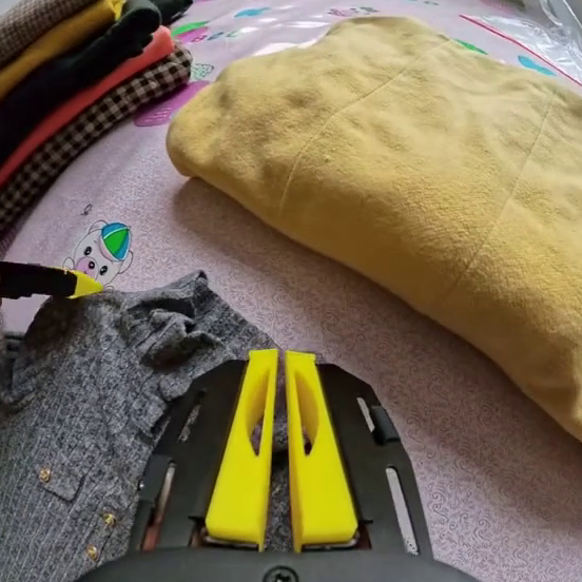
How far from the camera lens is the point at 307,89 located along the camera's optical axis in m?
0.25

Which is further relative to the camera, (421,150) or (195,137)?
(195,137)

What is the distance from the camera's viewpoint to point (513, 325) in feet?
0.48

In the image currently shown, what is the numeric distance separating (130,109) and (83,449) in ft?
1.78

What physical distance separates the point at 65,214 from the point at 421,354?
0.52 metres

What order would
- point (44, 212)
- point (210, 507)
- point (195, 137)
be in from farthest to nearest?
point (44, 212)
point (195, 137)
point (210, 507)

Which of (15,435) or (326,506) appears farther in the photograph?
(15,435)

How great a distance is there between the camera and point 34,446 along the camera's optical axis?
9.06 inches

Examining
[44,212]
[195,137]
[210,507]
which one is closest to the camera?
[210,507]

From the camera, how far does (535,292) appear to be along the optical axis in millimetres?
140

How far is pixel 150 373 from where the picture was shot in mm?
236

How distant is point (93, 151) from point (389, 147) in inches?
20.01

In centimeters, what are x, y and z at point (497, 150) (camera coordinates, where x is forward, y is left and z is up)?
(19.2, -16.1, 11.8)

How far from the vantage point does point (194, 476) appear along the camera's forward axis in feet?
0.20

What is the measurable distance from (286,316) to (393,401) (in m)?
0.12

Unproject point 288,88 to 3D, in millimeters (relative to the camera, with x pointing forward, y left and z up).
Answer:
(255, 0, 196)

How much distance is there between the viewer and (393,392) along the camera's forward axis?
0.22 meters

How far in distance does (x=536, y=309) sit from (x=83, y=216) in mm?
514

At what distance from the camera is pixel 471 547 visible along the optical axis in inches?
5.93

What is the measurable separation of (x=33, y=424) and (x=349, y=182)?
414mm

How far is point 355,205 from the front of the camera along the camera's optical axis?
19.7cm

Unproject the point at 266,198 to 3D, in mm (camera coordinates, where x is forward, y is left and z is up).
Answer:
(250, 20, 79)
